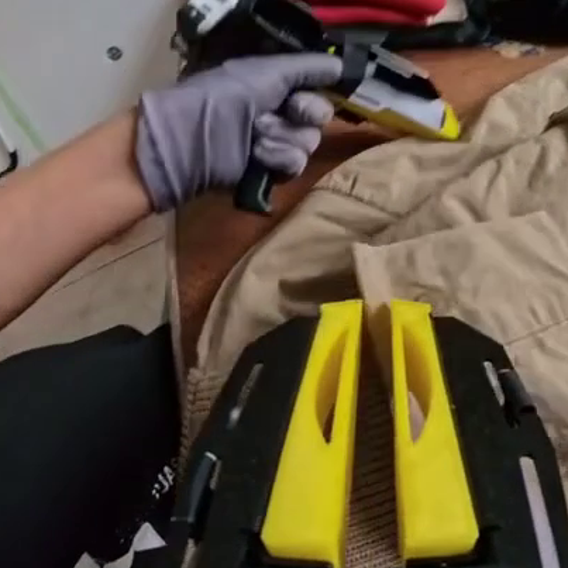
Estimate how far from the lens pixel (561, 378) is.
Answer:
~215 mm
Estimate how far from the lens pixel (285, 247) is.
Answer:
~330 mm
Estimate how far from the lens pixel (289, 112) is.
Answer:
~256 mm
Estimate how far from the lens pixel (560, 40) is.
Answer:
~469 mm
